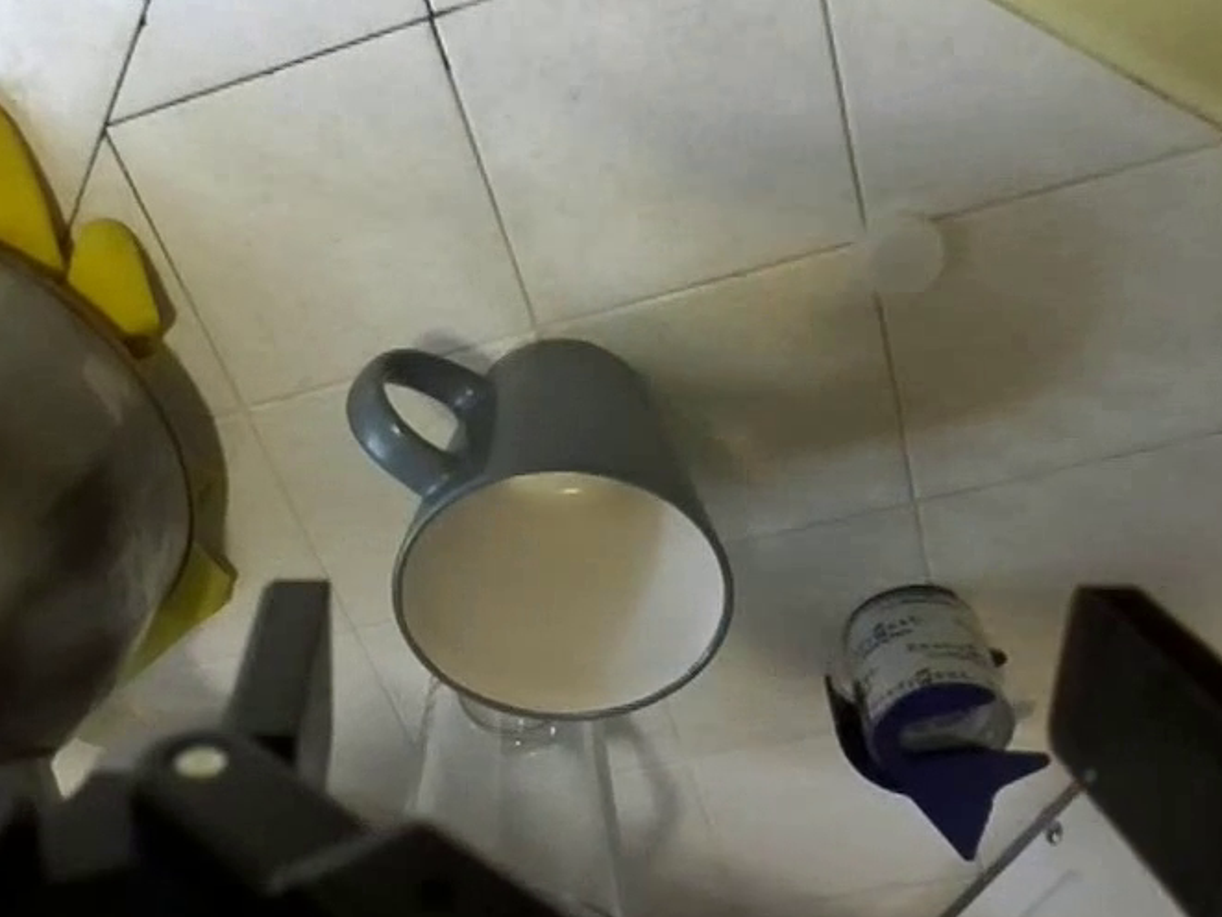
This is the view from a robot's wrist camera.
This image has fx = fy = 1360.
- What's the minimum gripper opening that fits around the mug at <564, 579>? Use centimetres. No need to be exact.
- 9 cm.
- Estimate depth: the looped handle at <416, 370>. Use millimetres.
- 415 mm.
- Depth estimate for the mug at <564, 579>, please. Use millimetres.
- 401 mm.
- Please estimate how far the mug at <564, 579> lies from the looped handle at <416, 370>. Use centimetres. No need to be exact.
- 8 cm.
